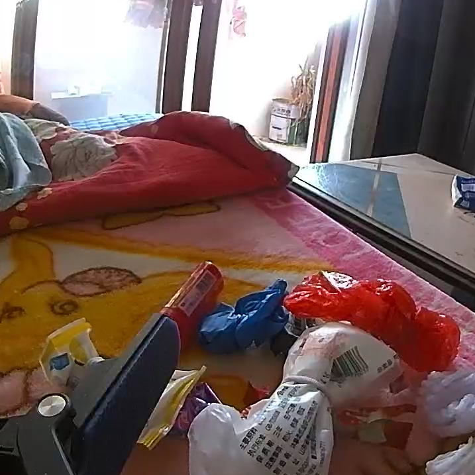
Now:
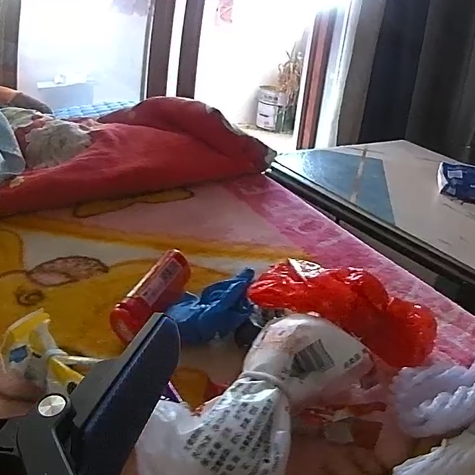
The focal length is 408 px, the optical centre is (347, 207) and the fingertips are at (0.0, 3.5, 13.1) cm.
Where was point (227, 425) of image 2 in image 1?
[278, 425]
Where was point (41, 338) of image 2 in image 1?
[83, 346]
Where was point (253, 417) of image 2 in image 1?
[301, 417]
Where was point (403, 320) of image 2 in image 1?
[430, 329]
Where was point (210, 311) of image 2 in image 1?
[247, 320]
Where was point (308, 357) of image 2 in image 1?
[345, 362]
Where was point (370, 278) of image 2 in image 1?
[399, 289]
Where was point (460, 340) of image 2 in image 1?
out of view
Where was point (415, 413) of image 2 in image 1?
[443, 413]
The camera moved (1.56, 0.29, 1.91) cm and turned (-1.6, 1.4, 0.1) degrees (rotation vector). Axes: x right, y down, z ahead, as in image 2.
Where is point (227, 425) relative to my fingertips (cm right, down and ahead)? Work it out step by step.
Match in image 1: (278, 425)
Lens distortion: too large to triangulate
Depth by eye ≈ 15.1 cm
Right of the camera ≈ -5.1 cm
Down from the camera ≈ 9.3 cm
Offset = (right, down, depth) − fingertips = (-5.1, 9.3, 15.1) − (0.0, 3.5, 13.1) = (-5.1, 5.8, 2.0) cm
Would the fingertips close on that exact spot? no
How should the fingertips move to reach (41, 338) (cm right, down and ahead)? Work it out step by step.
Match in image 1: (83, 346)
Lens distortion: too large to triangulate
Depth by eye ≈ 19.6 cm
Right of the camera ≈ -19.6 cm
Down from the camera ≈ 8.3 cm
Offset = (right, down, depth) − fingertips = (-19.6, 8.3, 19.6) − (0.0, 3.5, 13.1) = (-19.6, 4.8, 6.5) cm
Would the fingertips close on that exact spot? no
